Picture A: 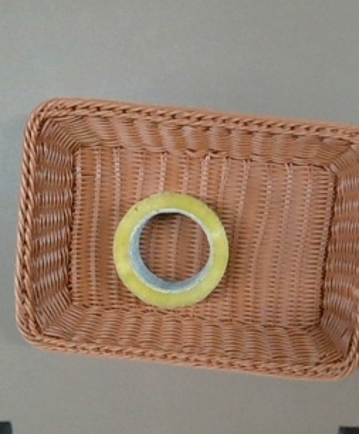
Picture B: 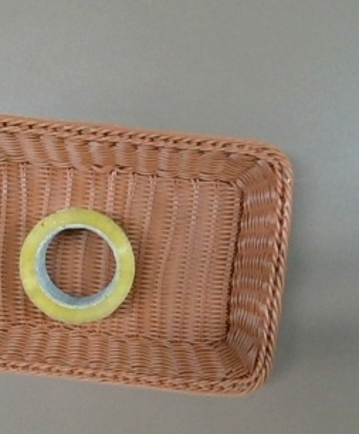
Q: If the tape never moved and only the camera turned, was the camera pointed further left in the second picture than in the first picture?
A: No.
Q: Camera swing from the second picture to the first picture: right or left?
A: Left.
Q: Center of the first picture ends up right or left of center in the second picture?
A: Left.
